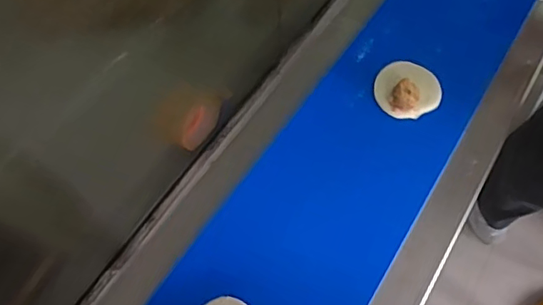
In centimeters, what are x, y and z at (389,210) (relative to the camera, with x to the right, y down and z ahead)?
(14.3, 7.0, 63.1)

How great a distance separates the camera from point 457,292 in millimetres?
1300

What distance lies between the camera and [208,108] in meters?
1.12

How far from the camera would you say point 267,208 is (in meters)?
0.64

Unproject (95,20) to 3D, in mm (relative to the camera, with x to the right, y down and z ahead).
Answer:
(-214, -166, 713)

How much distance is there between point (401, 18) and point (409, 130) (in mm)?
198

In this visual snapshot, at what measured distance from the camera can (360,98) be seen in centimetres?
71.6

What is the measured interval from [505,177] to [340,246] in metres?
0.70

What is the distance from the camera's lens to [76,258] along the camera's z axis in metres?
1.04

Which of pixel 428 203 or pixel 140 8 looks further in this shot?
pixel 140 8

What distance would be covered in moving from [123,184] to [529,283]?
1.11 metres

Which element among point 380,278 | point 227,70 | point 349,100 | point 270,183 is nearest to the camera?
point 380,278

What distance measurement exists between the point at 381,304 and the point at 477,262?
880 millimetres

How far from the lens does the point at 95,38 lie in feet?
2.39

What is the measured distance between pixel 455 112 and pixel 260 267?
324mm

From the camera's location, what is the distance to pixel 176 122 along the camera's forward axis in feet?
3.51

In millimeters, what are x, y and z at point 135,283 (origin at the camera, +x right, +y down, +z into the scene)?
(-147, 146, 636)

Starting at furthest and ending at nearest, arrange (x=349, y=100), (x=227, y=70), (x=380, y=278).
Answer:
(x=227, y=70) > (x=349, y=100) > (x=380, y=278)

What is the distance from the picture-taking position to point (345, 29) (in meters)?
0.83

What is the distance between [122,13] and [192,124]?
0.38 meters

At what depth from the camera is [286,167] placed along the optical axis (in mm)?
658

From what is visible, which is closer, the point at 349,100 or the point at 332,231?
the point at 332,231
